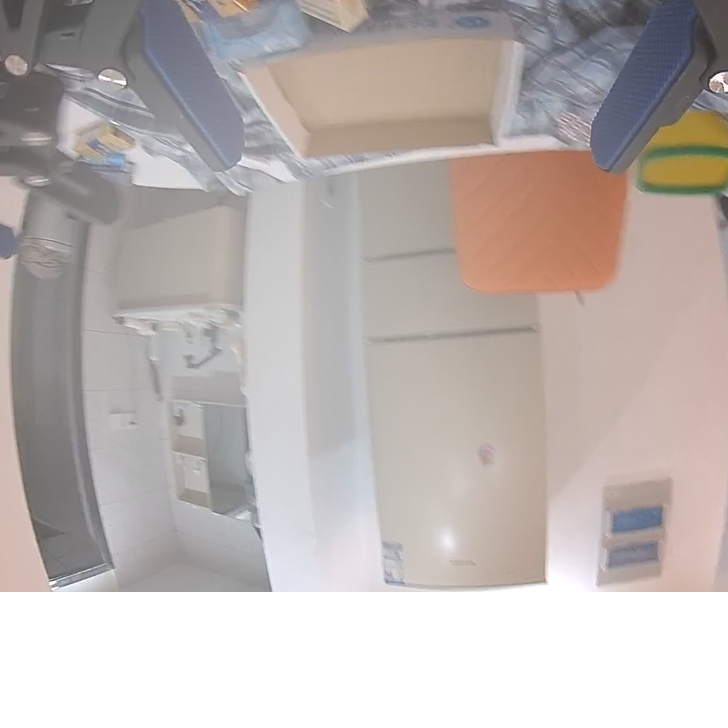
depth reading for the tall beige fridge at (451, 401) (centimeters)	113.2
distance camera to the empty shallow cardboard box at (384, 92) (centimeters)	40.8
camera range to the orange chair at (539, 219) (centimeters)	71.1
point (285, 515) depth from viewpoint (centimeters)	134.9
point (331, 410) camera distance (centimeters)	156.5
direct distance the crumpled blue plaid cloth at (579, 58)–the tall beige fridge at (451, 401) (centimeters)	99.4
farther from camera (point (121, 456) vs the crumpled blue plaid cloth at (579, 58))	point (121, 456)
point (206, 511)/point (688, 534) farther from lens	point (206, 511)
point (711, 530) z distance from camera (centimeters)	112.3
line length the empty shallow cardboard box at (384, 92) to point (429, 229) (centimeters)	82.4
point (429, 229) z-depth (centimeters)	121.3
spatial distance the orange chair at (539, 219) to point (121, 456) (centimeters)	224.1
